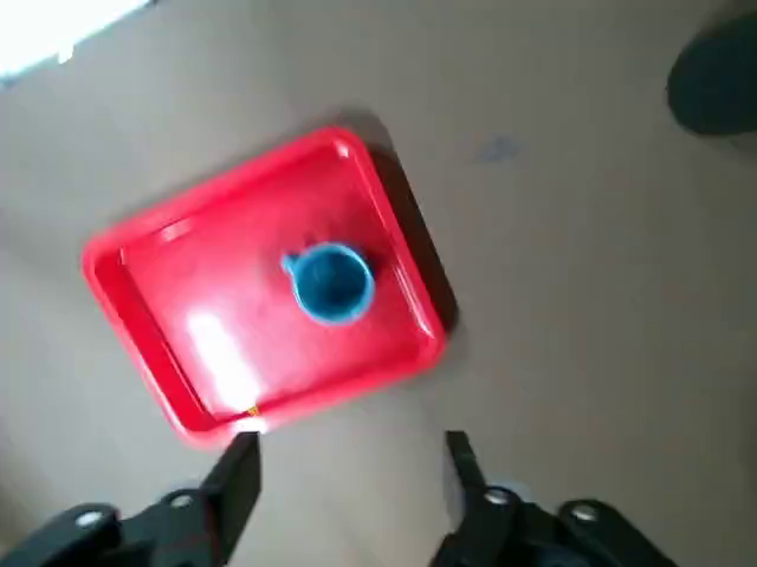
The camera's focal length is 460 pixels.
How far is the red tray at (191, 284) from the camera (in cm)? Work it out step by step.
Physical size ≈ 26.6 cm
Opposite edges: (212, 179), (311, 411)
Apparent size = √((311 − 212)² + (411 − 179)²) = 252 px
Depth = focal length × physical size ÷ apparent size = 460 × 26.6 ÷ 252 = 48.6 cm
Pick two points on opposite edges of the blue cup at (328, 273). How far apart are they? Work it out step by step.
Physical size ≈ 7.8 cm
Opposite edges: (317, 245), (348, 321)
Apparent size = √((348 − 317)² + (321 − 245)²) = 82 px
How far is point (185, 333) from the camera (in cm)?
52.7
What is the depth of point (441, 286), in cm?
49.2
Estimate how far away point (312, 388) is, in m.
0.53
